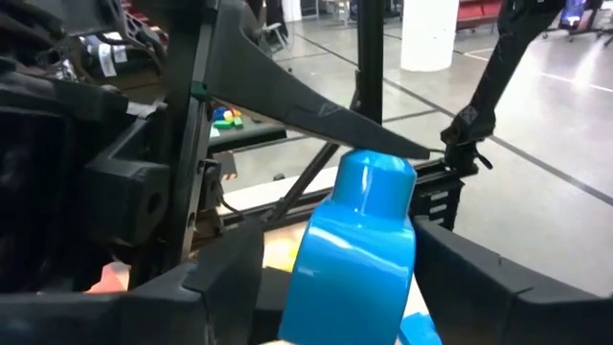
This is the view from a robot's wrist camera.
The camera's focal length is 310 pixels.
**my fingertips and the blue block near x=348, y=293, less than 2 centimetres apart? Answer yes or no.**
no

